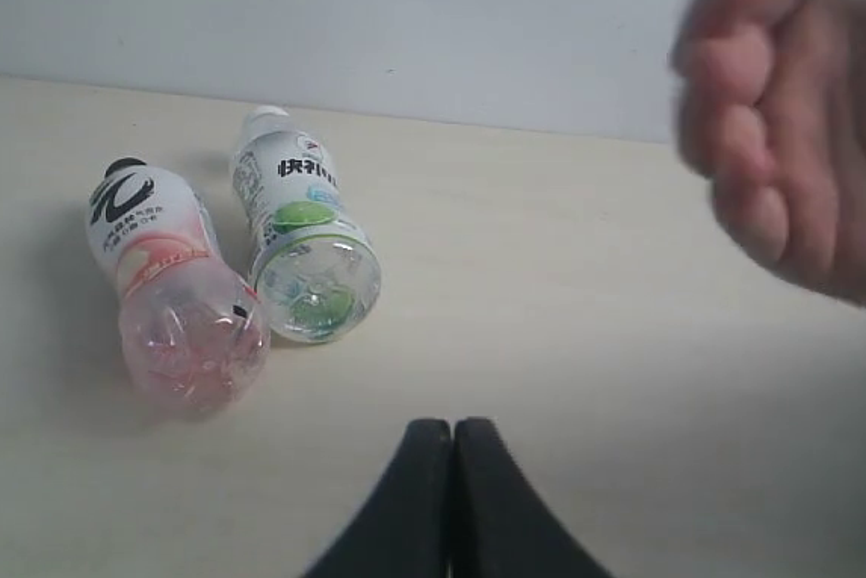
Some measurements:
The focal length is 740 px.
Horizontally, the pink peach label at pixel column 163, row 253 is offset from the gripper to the left.
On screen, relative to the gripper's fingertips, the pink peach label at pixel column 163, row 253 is higher.
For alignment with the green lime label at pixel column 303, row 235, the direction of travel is left.
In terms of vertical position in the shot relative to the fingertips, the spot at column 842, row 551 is further down.
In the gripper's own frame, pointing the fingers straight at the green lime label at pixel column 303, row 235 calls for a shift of 0.070m to the left and 0.040m down.
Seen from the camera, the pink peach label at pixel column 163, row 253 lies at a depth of 0.361m.
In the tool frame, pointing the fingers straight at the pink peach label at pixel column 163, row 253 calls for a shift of 0.136m to the left and 0.047m down.
